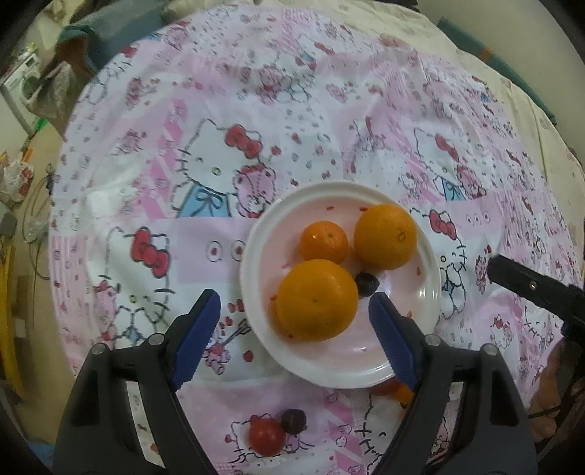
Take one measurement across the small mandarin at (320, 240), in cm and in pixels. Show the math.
Physical size ≈ 4.4 cm
Endpoints: (300, 238), (349, 244)
Size in the image = √((349 − 300)² + (244 − 238)²) = 49 px
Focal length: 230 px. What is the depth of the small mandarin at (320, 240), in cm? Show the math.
Depth = focal length × physical size / size in the image = 230 × 4.4 / 49 = 20.7 cm
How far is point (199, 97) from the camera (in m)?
0.240
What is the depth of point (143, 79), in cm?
22.1
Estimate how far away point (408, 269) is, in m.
0.219
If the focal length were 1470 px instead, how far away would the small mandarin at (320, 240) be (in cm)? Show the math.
Depth = focal length × physical size / size in the image = 1470 × 4.4 / 49 = 132.0 cm
